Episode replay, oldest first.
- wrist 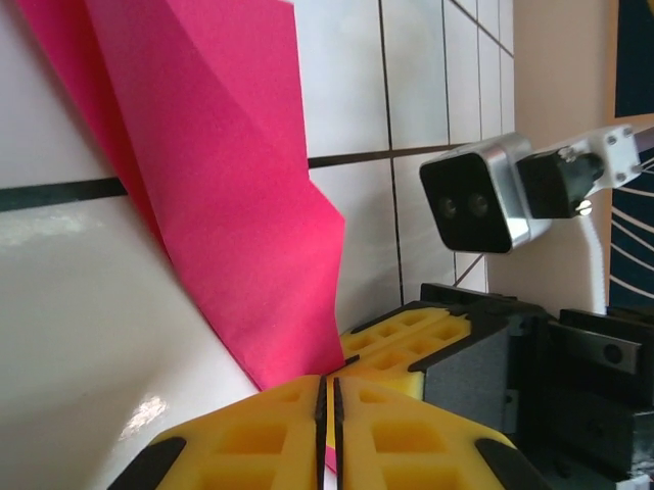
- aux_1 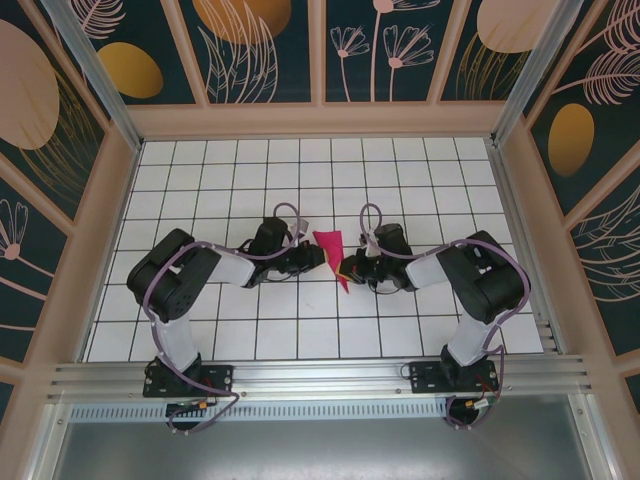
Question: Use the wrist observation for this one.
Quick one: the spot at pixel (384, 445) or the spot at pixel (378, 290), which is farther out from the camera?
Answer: The spot at pixel (378, 290).

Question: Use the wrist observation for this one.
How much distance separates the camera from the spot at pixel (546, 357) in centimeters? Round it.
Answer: 14 centimeters.

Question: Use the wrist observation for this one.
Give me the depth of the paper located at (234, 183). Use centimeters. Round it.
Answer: 10 centimeters.

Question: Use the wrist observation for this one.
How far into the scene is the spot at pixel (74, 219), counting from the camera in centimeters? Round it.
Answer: 8 centimeters.

